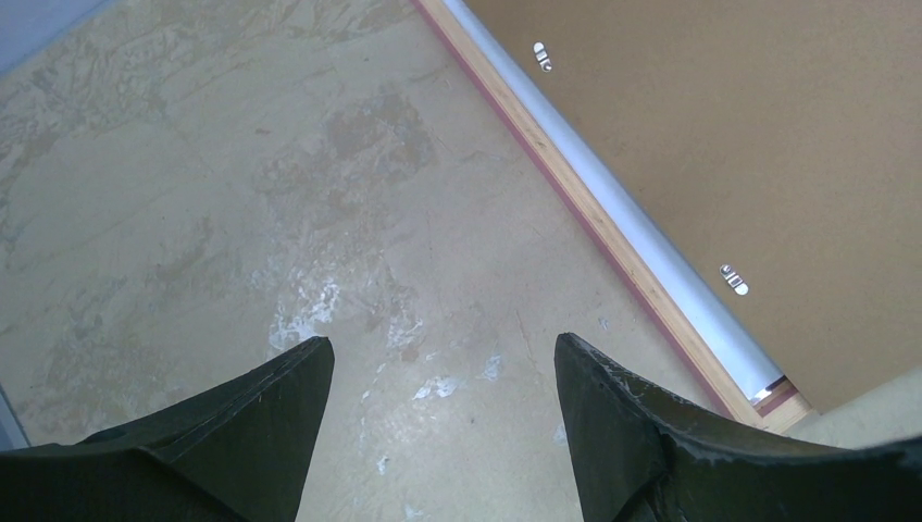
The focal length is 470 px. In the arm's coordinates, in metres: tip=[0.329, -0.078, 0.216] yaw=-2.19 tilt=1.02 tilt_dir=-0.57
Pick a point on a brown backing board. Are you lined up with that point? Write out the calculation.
Brown backing board: at (740, 102)
Where the gripper would land, going straight down: (478, 351)
Offset right in the picture ≈ 0.180 m
Offset up in the picture ≈ 0.165 m
Picture right, in the arm's axes = (cos(yaw), sin(yaw)) = (cos(-2.19), sin(-2.19)) = (-0.580, -0.814)
Picture up, in the arm's axes = (-sin(yaw), cos(yaw)) = (0.814, -0.580)
Move = offset right × picture right + offset up × picture up = 0.180 × (-0.580, -0.814) + 0.165 × (0.814, -0.580) = (0.030, -0.242) m
Goal = tip + move = (0.329, -0.078) + (0.030, -0.242) = (0.359, -0.320) m
Distance to move = √(0.030² + (-0.242)²) = 0.244 m
Lined up (within 0.02 m)? 0.244 ≥ 0.02, so no
